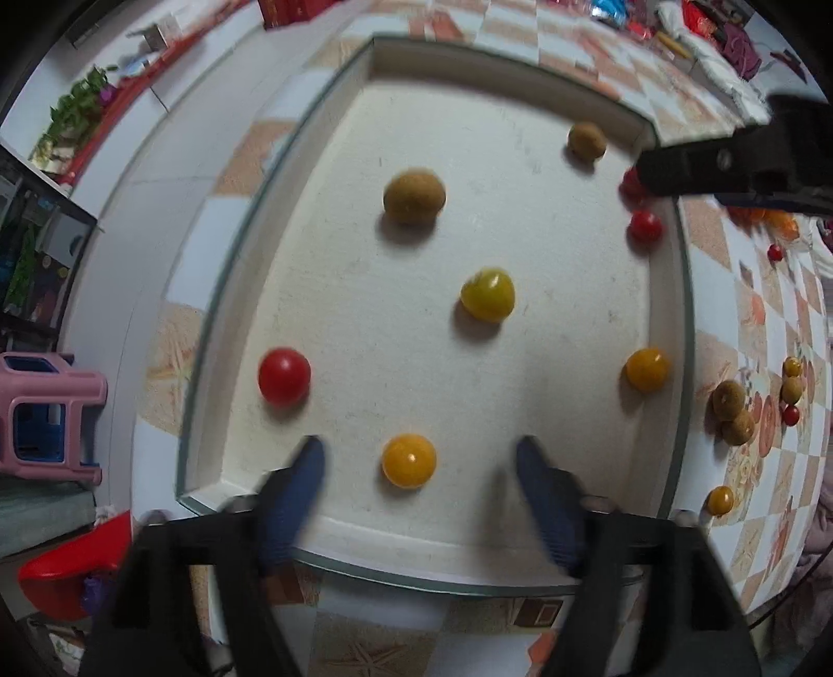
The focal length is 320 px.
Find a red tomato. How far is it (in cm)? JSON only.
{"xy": [284, 375], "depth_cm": 11.5}
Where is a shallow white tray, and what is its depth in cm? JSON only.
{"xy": [661, 292], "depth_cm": 14.0}
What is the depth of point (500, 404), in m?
0.14
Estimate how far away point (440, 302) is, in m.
0.14
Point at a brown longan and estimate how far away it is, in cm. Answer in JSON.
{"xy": [414, 197], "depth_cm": 12.4}
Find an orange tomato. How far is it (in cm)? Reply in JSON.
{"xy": [409, 461], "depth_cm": 11.4}
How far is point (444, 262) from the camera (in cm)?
14.2
